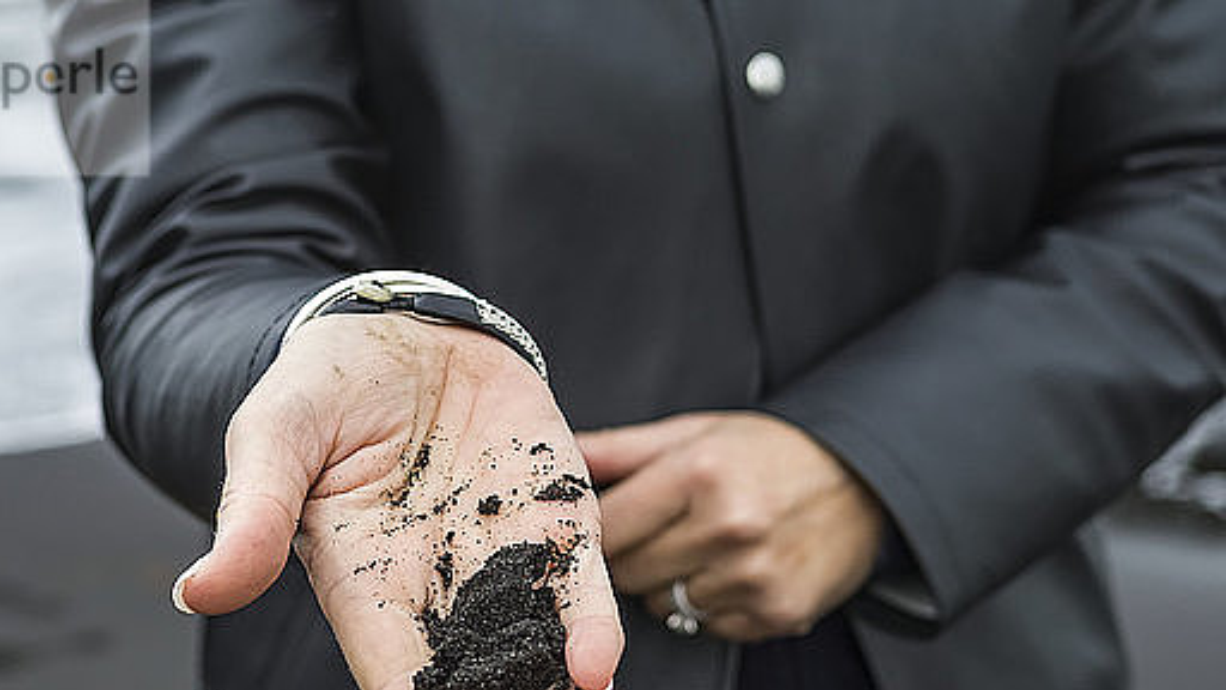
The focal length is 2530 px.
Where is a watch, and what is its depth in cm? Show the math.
Location: (420, 307)
Edges: (310, 298), (535, 341)
Size in the image = sqrt((535 - 310)**2 + (341 - 298)**2) = 229 px
Real size ~ 5.9 cm
Depth = focal length * real size / size in the image = 2530 * 5.9 / 229 = 65.2 cm
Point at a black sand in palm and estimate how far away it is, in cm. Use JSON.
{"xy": [501, 633], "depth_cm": 63.5}
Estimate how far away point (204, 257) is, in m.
0.722
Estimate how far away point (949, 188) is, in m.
0.769
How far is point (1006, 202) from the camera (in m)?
0.797
